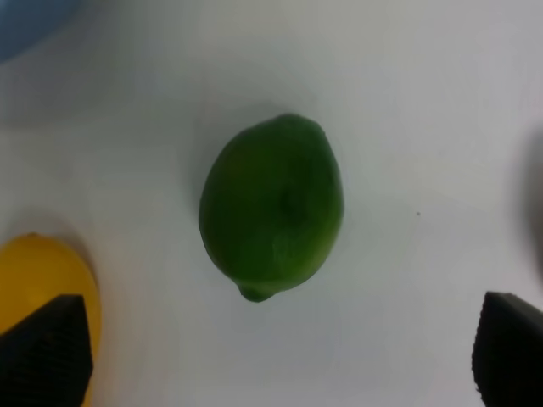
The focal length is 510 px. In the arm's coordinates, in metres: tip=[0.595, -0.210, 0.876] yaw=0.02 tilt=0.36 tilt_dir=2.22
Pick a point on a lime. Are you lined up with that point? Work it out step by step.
Lime: pixel (270, 215)
Going straight down, the gripper lands at: (340, 238)
Error right in the picture ≈ -0.023 m
Error up in the picture ≈ 0.019 m
Picture right, in the arm's axes = (cos(yaw), sin(yaw)) = (cos(0.02), sin(0.02)) = (1.000, 0.020)
Picture up, in the arm's axes = (-sin(yaw), cos(yaw)) = (-0.020, 1.000)
Move = error right * picture right + error up * picture up = -0.023 * (1.000, 0.020) + 0.019 * (-0.020, 1.000) = (-0.023, 0.019) m
Target = tip + move = (0.595, -0.210) + (-0.023, 0.019) = (0.572, -0.191) m
Length of the move = sqrt((-0.023)^2 + 0.019^2) = 0.030 m
Lined up (within 0.02 m)? 0.030 >= 0.02, so no
